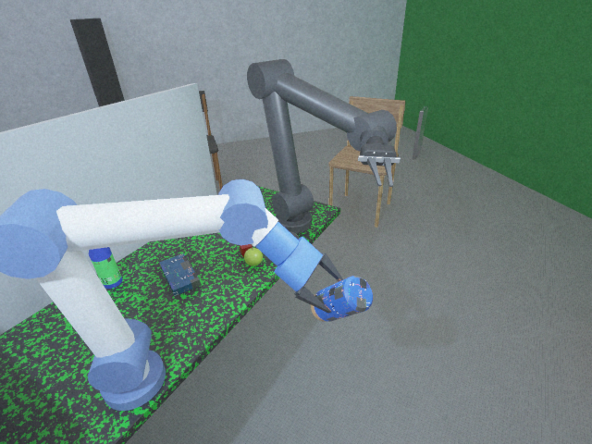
the spot at pixel [7, 197] z distance from camera ... 102.0 cm
more distant: the jar at pixel [344, 299] or the bottle at pixel [105, 266] ... The bottle
the spot at pixel [288, 209] range from camera ... 119.7 cm
the box at pixel [179, 274] depth estimate ... 105.3 cm
the spot at pixel [150, 360] observed depth ... 78.7 cm
the bottle at pixel [105, 266] to the jar at pixel [344, 299] straight line ... 73.1 cm
distance the box at pixel [179, 274] to the spot at pixel [141, 359] ... 37.5 cm
